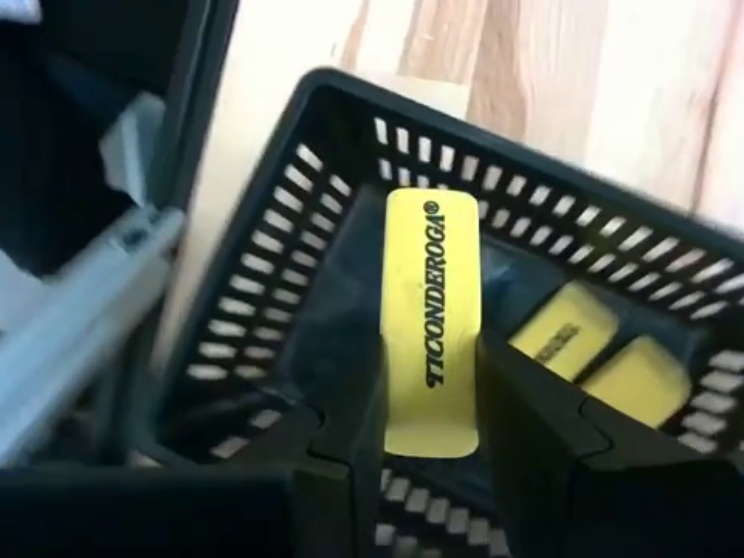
From the camera's view, which side of the yellow block at [642, 385] should I push, left or right, to slide it away from the yellow eraser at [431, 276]? left
A person facing toward the camera: which side of the yellow block at [642, 385] is the yellow eraser on for them, left or right? right
If you crop this photo from the top edge downward, is the yellow block at [642, 385] the last of the two to be cut away, compared with the yellow eraser? yes
In a depth map where nearer surfaces are rendered brighter, which of the yellow block at [642, 385] or the yellow eraser would appear brighter? the yellow eraser
